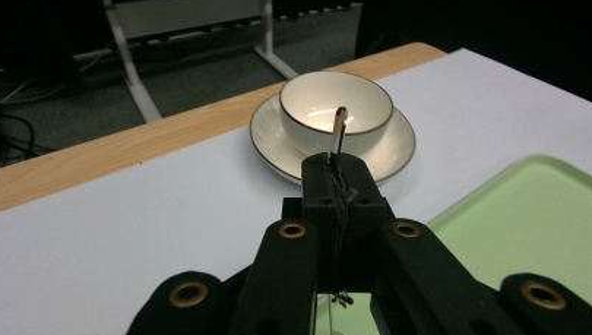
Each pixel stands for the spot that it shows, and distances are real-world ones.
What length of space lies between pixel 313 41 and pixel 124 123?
129.7 centimetres

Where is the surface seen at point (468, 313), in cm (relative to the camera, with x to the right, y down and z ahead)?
(2.8, 2.4, 5.0)

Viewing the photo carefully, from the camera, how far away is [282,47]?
204.1 cm

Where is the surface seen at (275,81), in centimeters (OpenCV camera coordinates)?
(-11.0, -46.6, 172.1)

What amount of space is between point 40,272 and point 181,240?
0.108 metres

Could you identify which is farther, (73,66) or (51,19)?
(73,66)

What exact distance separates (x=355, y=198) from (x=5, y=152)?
63.98 inches

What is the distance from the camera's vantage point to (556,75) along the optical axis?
87.5 centimetres

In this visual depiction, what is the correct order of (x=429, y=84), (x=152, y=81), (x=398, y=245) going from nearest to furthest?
(x=398, y=245) < (x=429, y=84) < (x=152, y=81)

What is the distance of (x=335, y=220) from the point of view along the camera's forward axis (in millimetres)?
82

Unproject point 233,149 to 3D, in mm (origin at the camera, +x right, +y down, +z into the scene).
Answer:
(-72, -20, 366)

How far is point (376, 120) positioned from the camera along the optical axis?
1.065 ft

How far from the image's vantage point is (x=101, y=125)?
1404mm

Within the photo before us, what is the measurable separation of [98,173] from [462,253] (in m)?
0.382

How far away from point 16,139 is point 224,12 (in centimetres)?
108.6

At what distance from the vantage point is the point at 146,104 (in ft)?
4.783

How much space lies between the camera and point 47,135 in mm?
1342

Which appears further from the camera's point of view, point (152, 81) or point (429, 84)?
point (152, 81)

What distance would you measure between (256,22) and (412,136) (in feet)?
7.231

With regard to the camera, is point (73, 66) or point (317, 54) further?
point (317, 54)

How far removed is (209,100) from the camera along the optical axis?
1.569 meters

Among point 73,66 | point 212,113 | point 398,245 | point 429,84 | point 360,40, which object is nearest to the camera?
point 398,245

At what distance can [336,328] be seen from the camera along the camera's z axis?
0.225 metres
